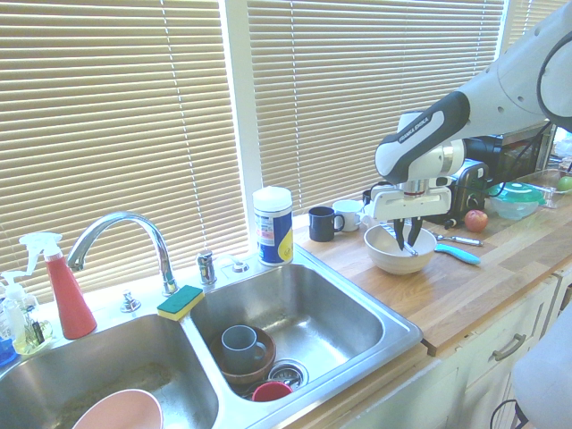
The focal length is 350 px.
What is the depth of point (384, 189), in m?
0.840
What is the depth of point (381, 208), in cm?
84.6
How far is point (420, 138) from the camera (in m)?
0.600
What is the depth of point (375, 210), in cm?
84.6
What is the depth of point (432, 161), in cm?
68.2
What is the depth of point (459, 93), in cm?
52.8
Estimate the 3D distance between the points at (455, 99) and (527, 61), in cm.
10.5
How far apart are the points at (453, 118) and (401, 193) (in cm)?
32.0
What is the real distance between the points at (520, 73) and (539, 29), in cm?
5.0
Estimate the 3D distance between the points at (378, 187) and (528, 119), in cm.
37.7
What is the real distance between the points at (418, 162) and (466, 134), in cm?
13.6
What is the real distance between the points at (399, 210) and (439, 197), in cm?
10.3
